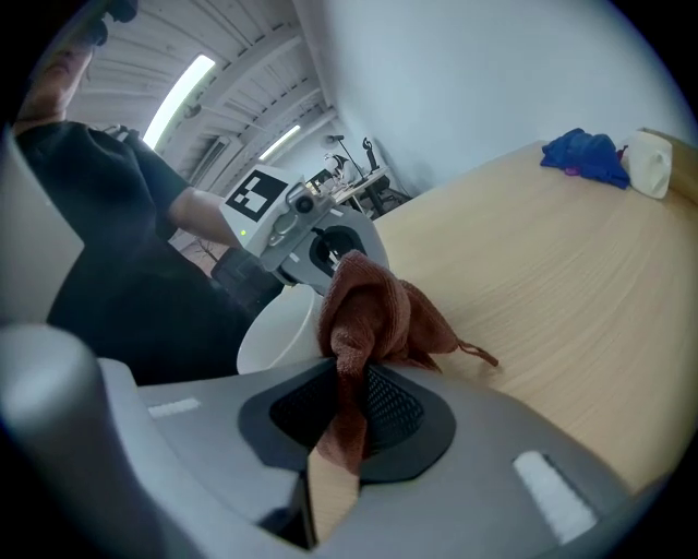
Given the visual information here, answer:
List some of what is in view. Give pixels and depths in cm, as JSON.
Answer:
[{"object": "brown cloth", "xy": [374, 312], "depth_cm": 10.1}]

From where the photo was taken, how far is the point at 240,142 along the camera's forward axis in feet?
8.376

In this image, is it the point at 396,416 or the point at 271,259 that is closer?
the point at 396,416

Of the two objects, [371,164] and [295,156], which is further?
[295,156]

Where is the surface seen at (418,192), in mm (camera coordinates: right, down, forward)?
(856, -1078, 1883)

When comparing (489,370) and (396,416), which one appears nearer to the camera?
(396,416)

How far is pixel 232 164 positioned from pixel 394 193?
3701 mm

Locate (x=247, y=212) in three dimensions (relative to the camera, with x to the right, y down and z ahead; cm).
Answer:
(-10.2, -6.4, 14.0)

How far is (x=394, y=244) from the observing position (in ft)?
1.028

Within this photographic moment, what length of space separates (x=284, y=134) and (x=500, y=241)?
178.63 inches

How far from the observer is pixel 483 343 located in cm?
11.2

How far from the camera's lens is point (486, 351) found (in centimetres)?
10.7

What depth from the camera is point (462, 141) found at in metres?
0.677

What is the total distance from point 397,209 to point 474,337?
1.301 feet

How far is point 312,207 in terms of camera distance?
0.504 ft

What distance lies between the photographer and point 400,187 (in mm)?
2397

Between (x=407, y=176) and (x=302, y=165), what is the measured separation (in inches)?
104.20

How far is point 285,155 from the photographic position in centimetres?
315.8
